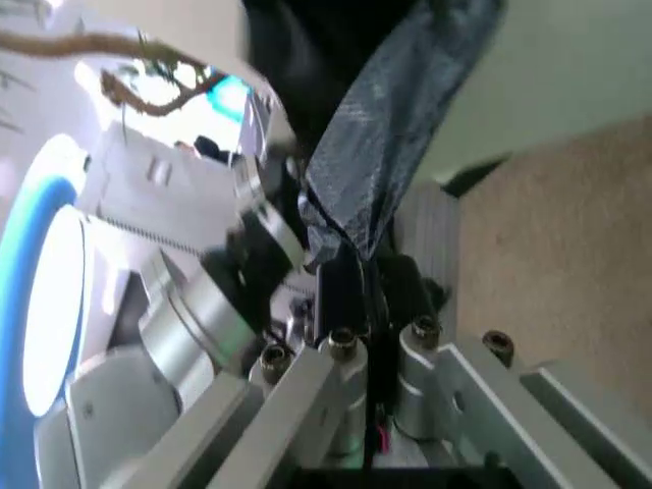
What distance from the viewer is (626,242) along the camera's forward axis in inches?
18.43

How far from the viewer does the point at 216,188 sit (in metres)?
1.27

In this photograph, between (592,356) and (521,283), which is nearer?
(592,356)

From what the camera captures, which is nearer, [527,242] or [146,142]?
[527,242]

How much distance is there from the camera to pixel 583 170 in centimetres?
55.1

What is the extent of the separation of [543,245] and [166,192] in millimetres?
1169

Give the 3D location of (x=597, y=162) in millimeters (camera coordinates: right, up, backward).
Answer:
(444, 103, -532)

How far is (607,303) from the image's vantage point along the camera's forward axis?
18.50 inches

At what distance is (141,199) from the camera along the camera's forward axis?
1187 millimetres

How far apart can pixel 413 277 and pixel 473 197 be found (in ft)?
2.53

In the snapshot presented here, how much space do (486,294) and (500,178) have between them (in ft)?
0.65

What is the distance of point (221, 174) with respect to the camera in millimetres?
1292

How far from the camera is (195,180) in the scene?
125.7cm

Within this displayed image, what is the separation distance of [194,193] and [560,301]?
45.23 inches

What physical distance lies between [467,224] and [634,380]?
1.408ft

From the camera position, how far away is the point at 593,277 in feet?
1.63

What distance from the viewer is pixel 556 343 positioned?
1.724 feet

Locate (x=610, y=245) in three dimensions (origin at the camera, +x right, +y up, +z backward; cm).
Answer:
(42.6, 0.3, -48.7)

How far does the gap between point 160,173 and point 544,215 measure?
1199 millimetres

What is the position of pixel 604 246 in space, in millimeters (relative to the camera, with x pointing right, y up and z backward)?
(423, 1, -494)

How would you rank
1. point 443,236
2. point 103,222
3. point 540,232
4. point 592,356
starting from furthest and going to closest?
point 103,222 > point 443,236 > point 540,232 > point 592,356

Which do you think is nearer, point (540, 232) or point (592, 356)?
point (592, 356)

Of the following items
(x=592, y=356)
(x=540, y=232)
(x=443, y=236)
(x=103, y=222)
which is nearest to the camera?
(x=592, y=356)
